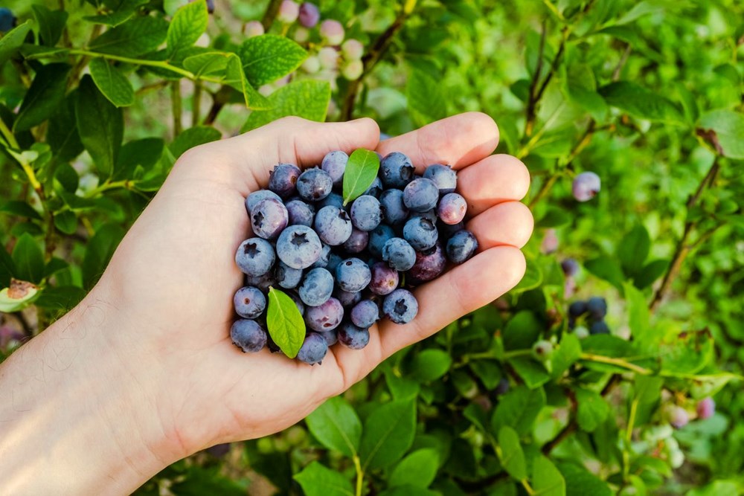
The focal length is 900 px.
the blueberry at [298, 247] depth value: 33.7 cm
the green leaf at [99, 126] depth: 35.9 cm
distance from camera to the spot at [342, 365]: 36.9 cm
